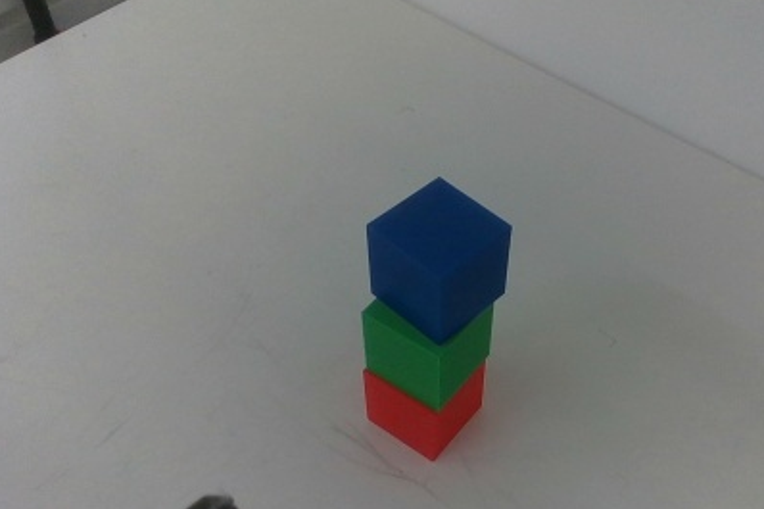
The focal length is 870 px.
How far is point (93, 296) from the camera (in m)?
0.58
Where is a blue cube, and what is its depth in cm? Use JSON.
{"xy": [436, 239], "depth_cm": 40.5}
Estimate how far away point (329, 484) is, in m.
0.50
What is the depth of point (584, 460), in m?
0.52
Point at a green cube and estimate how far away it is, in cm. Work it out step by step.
Position in the image: (427, 369)
Edge pixels: (364, 352), (485, 360)
Size in pixels = sqrt((485 - 364)**2 + (360 - 352)**2) = 121 px
Real size ~ 6.7 cm
Depth = focal length * real size / size in pixels = 870 * 6.7 / 121 = 48.2 cm
